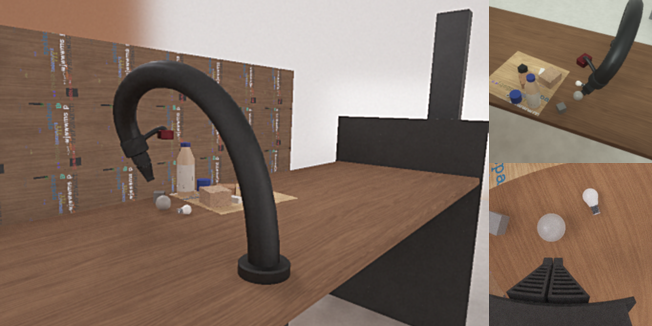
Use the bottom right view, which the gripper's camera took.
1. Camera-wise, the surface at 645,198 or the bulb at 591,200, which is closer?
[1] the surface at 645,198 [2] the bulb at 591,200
[2] the bulb at 591,200
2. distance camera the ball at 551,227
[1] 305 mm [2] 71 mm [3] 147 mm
[3] 147 mm
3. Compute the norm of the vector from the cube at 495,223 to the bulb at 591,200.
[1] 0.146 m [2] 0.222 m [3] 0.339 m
[1] 0.146 m
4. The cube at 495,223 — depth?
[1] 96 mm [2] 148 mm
[2] 148 mm
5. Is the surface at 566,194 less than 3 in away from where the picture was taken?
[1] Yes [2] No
[2] No
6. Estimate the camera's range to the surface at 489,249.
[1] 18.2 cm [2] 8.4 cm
[1] 18.2 cm
